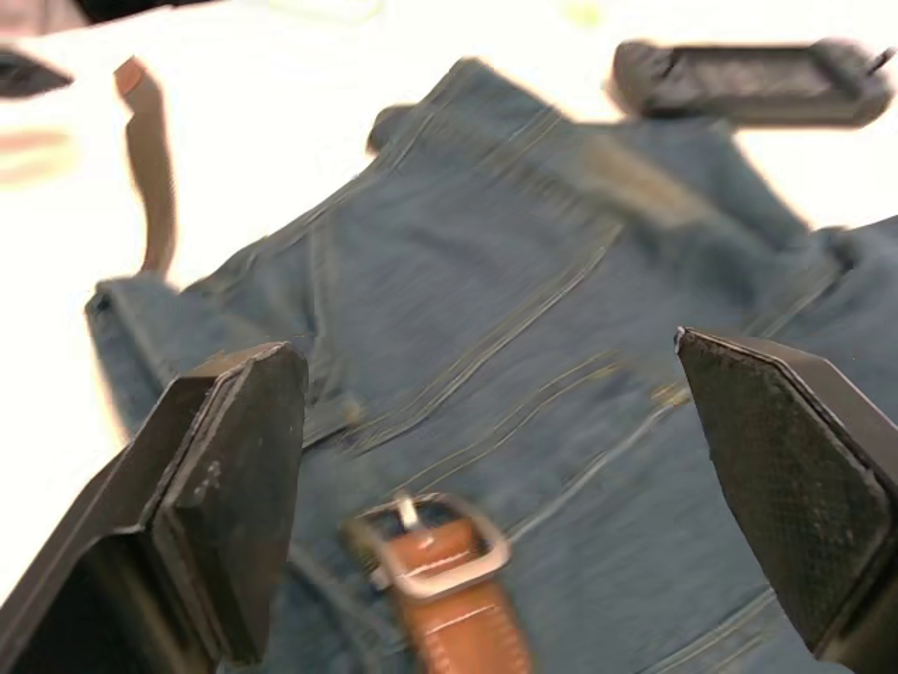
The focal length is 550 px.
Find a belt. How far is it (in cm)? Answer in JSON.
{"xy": [438, 569], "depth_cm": 17.6}
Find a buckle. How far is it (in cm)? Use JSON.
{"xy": [359, 530], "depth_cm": 18.7}
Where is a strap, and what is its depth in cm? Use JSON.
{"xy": [463, 631], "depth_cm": 16.3}
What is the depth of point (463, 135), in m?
0.326
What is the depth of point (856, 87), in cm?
37.7
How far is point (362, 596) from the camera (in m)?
0.174
